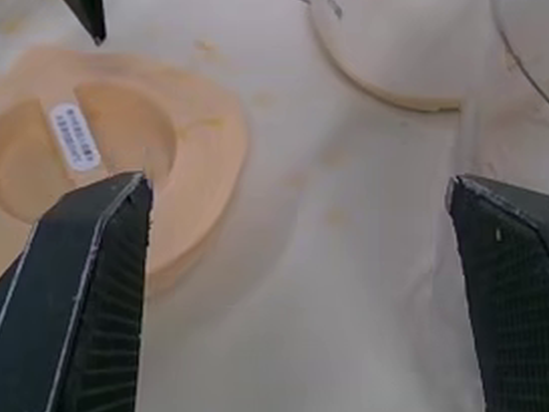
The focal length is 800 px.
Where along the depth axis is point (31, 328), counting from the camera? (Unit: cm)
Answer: Roughly 6.5 centimeters from the viewpoint.
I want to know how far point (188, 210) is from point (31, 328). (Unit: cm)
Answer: approx 24.7 centimeters
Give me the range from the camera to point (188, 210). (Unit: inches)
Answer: Roughly 12.3 inches from the viewpoint.
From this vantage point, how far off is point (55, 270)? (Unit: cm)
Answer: Close to 7.1 centimeters.
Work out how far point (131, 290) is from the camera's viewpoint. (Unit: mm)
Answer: Roughly 84 millimeters.
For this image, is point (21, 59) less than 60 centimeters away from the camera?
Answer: yes
